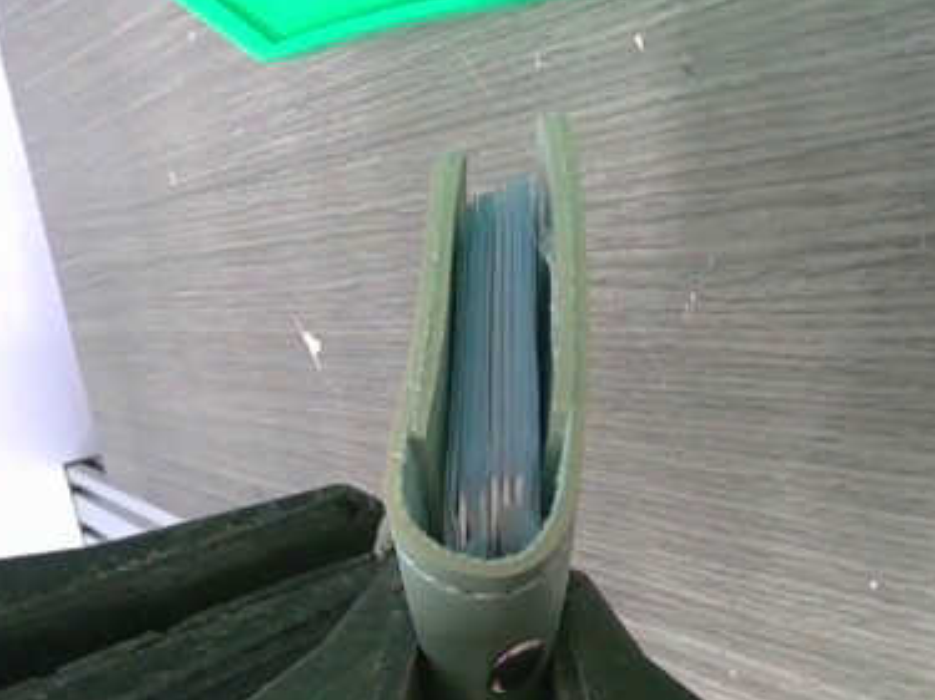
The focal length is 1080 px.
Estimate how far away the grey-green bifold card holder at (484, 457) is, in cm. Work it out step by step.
True span: about 1.7 cm
Edges: (389, 533), (568, 544)
Span in pixels = sqrt((568 - 389)^2 + (544 - 533)^2) = 179 px
Distance from the camera = focal length * true span / span in pixels = 1080 * 1.7 / 179 = 10.3 cm
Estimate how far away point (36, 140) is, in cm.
59.6
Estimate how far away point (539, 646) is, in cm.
11.0
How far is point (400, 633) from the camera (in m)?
0.12
